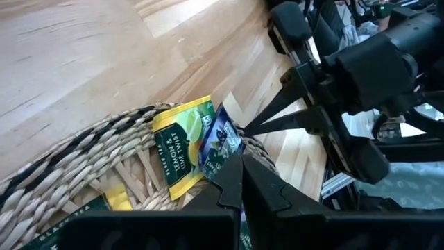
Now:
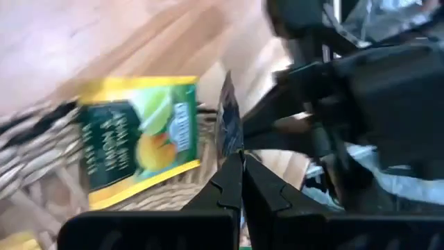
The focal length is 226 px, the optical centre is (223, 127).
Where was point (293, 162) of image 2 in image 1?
[303, 180]
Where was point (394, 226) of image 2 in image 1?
on the gripper
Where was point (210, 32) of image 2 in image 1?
[223, 73]
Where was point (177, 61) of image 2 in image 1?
[204, 91]
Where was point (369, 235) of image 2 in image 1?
on the gripper
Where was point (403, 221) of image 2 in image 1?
on the gripper
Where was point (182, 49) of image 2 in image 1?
[207, 84]
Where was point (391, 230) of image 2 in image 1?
on the gripper
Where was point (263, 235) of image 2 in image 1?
on the gripper
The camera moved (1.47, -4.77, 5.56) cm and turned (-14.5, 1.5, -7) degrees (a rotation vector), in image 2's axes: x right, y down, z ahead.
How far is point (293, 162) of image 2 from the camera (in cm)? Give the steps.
Match in image 1: (303, 180)
Lens distortion: small
Corrected for the turn = (303, 180) rotated by (14.5, -1.5, 7) degrees = (291, 130)
Disparity in y = 130 - 162 = -32 px
Pixels from centre = 130 - 127 = 3 px
Depth = (focal length * move down - pixels from centre * move ahead) / disparity = (226 * (-4.77) - 3 * 5.56) / (-32) = (-1078.02 - 16.68) / (-32) = -1094.7 / (-32) = 34.2 cm
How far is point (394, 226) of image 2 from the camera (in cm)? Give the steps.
Match in image 1: it moves with the camera, so can't triangulate
Estimated depth ~ 3.5 cm
